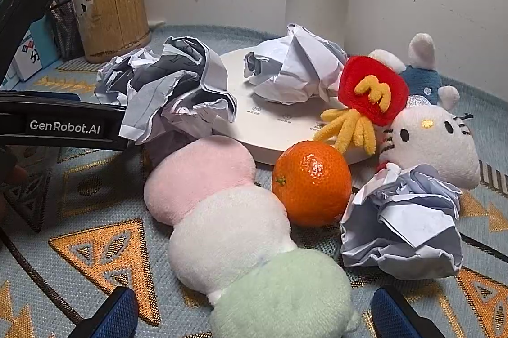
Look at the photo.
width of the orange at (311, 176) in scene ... 4cm.
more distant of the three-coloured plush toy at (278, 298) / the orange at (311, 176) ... The orange.
